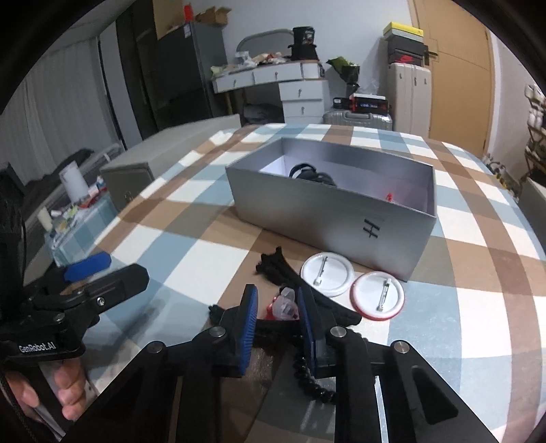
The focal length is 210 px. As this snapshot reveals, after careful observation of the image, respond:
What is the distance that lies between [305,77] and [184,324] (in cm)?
170.2

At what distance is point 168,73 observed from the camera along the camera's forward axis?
4.651ft

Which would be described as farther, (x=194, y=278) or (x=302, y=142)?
(x=302, y=142)

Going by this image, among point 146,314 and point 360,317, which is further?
point 146,314

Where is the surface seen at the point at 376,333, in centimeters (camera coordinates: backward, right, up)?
(-12.0, 6.5, -6.4)

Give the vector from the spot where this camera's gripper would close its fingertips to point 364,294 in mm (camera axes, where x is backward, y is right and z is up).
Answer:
(-12, 62, -5)

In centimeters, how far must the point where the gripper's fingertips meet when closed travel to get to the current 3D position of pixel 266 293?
3.1

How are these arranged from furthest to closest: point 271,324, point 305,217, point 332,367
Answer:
point 305,217
point 271,324
point 332,367

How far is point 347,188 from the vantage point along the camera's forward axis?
23.2cm

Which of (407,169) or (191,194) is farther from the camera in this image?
(191,194)

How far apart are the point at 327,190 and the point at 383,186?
102mm

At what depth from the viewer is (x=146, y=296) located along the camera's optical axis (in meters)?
0.164

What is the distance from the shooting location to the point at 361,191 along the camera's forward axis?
0.223m

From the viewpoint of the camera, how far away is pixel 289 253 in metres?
0.185

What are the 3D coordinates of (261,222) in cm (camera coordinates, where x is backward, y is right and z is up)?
(-21.2, -1.7, 1.4)

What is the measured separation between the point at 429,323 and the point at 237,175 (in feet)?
0.664

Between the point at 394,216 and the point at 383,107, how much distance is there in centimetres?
135.1

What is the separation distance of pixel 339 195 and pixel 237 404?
0.151m

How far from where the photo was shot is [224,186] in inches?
11.80

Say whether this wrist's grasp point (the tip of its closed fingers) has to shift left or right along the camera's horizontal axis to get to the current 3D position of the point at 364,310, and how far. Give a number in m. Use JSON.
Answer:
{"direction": "right", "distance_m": 0.059}

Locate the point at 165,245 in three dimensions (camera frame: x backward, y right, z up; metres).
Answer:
(-0.215, -0.128, -0.010)

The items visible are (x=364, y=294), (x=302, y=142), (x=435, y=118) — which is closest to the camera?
(x=364, y=294)

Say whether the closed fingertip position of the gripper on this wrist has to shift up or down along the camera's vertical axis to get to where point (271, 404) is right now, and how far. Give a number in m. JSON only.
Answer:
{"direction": "down", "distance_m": 0.062}

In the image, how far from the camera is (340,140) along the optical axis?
1.322 feet

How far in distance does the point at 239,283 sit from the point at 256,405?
9.7 centimetres

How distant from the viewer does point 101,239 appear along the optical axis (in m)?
0.249

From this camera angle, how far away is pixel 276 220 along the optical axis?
0.195 metres
